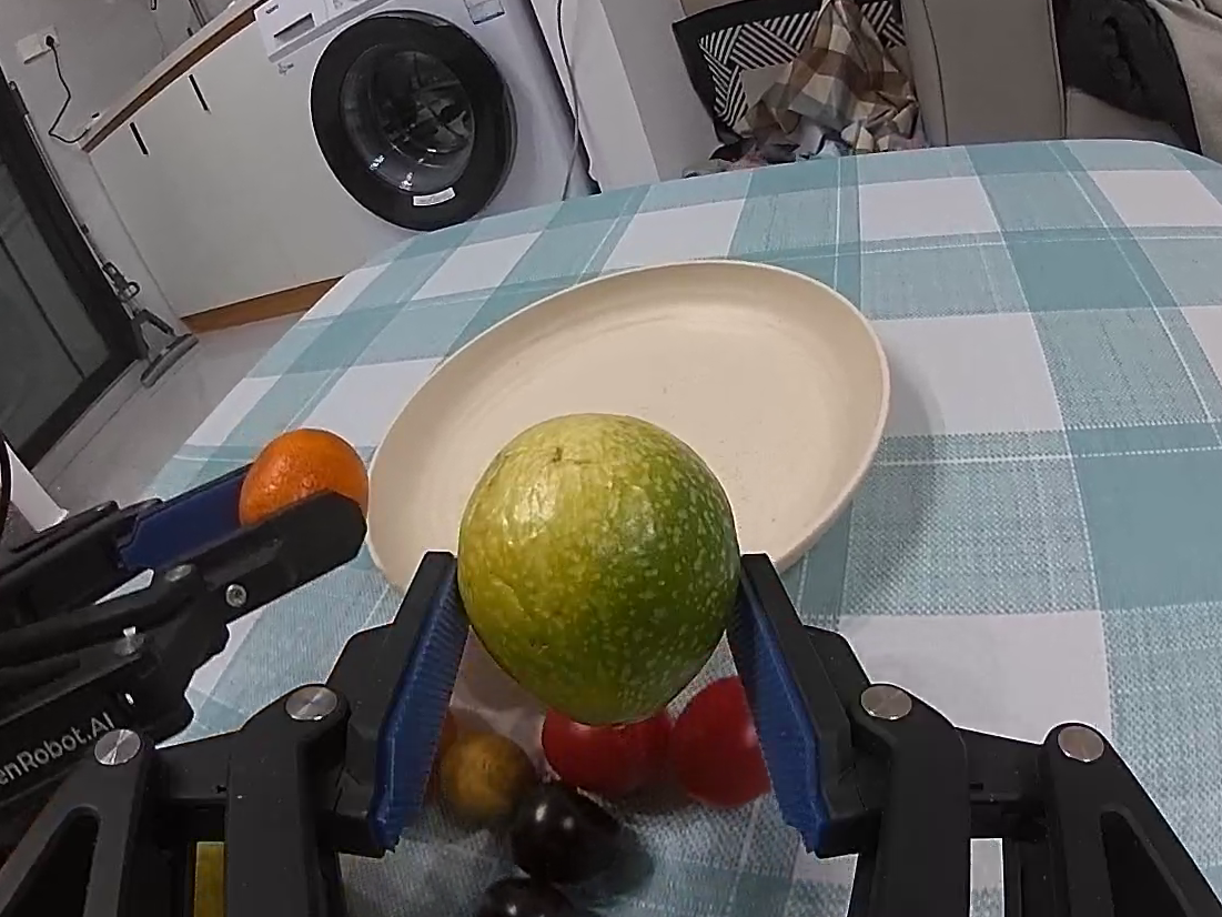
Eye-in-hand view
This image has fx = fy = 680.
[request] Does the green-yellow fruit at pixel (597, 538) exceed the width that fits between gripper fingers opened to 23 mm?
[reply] Yes
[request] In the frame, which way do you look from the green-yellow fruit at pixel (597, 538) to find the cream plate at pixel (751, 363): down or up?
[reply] Up
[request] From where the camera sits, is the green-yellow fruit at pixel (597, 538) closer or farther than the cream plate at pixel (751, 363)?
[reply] Closer
